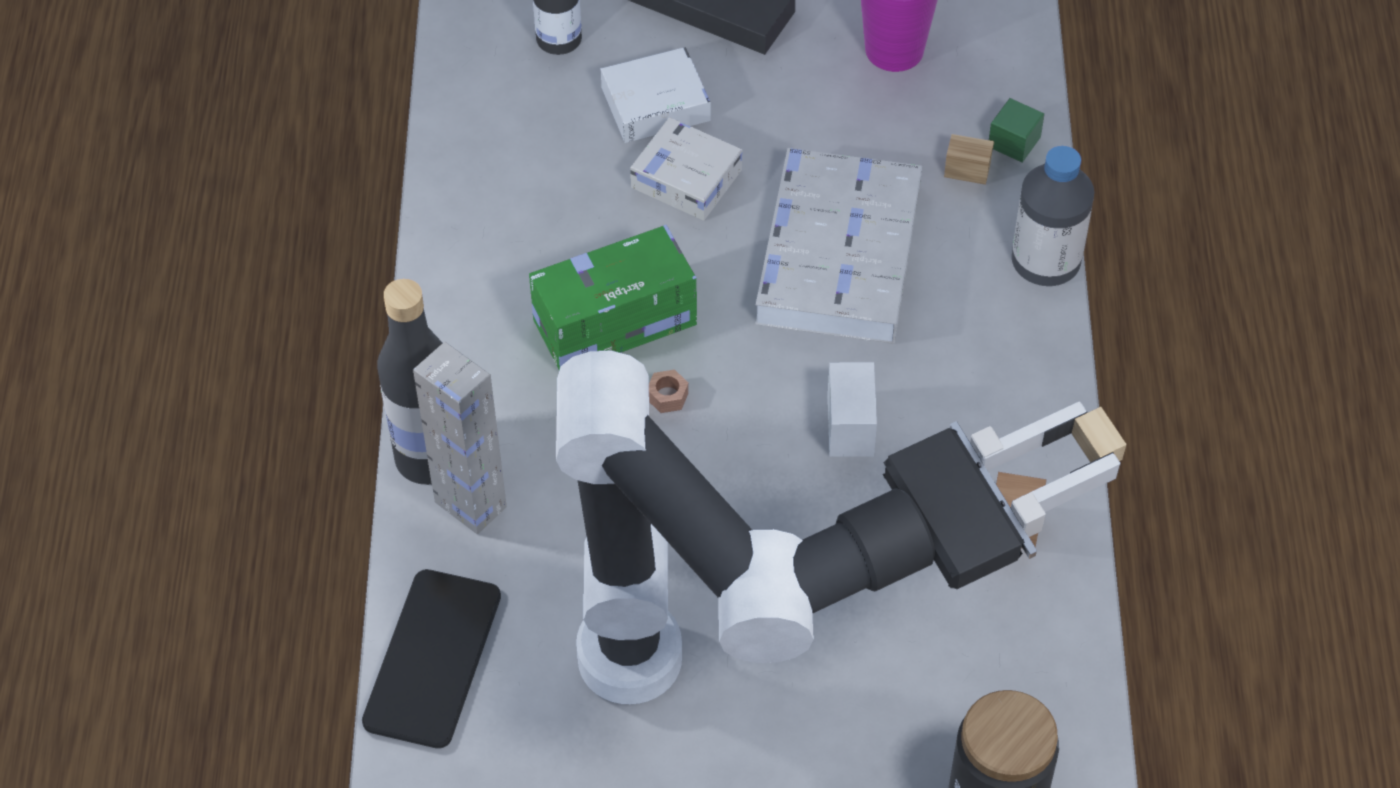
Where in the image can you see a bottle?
(1053, 219)

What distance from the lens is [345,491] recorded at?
123.44 inches

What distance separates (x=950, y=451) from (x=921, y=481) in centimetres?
3.2

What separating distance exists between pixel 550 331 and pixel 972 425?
1.231 ft

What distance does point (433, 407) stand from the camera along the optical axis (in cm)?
207.6

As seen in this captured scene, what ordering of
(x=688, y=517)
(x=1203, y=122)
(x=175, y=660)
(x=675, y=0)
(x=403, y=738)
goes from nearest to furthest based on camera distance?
(x=688, y=517) → (x=403, y=738) → (x=675, y=0) → (x=175, y=660) → (x=1203, y=122)

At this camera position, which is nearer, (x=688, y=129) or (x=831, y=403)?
(x=831, y=403)

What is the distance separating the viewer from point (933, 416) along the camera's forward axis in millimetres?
2263

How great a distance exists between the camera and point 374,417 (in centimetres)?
319.7

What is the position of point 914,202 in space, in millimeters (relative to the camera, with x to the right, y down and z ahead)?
(194, -173, 2361)

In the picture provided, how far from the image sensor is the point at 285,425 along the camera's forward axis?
3190 millimetres

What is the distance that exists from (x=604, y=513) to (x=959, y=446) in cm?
26.3

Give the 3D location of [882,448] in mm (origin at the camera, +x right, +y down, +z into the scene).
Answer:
(157, 47, 2245)

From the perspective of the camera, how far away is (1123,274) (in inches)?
130.62

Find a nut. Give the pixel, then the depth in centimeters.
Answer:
[670, 382], 227.6 centimeters

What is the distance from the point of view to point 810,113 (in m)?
2.461

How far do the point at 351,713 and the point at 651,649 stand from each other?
3.173 ft

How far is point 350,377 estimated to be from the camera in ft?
10.601

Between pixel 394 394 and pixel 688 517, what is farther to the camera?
pixel 394 394
